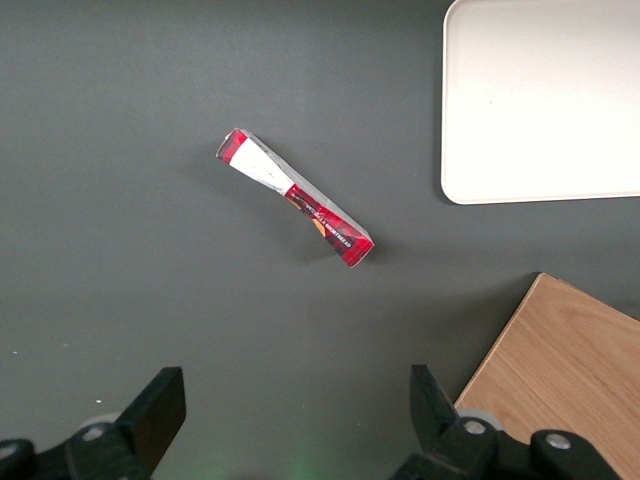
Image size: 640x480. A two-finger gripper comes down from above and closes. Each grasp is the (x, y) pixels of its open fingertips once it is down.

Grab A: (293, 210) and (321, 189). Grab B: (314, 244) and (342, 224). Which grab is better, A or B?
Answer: A

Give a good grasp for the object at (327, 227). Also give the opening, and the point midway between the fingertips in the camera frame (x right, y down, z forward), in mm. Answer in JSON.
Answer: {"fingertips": [[289, 208], [311, 181]], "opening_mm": 42, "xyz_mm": [-28, -61, 469]}

